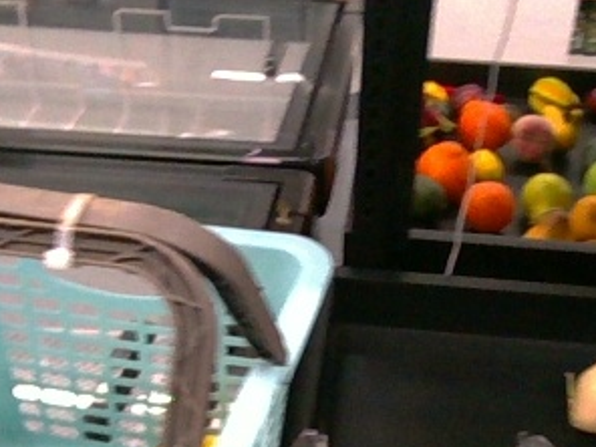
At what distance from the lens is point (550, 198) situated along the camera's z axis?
1213 mm

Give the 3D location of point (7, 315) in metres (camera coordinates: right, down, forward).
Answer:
(-0.195, 0.062, 0.548)

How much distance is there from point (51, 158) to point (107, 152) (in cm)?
7.1

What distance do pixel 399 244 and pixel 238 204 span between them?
20.4 centimetres

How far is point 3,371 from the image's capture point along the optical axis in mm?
565

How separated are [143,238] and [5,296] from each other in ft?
1.015

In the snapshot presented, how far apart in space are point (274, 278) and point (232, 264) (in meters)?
0.196

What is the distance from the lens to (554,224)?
3.587ft

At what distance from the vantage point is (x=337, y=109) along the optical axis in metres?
1.223

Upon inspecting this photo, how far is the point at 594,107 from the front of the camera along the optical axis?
5.322ft

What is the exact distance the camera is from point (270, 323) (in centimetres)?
33.1

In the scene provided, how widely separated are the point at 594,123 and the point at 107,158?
40.61 inches

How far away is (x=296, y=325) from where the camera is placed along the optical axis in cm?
41.2

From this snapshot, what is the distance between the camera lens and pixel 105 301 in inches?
20.51

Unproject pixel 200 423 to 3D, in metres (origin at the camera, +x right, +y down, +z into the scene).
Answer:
(-0.032, 0.066, 0.261)

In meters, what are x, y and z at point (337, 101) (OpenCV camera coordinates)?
(0.062, -0.185, 1.254)

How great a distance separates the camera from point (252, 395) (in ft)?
1.138
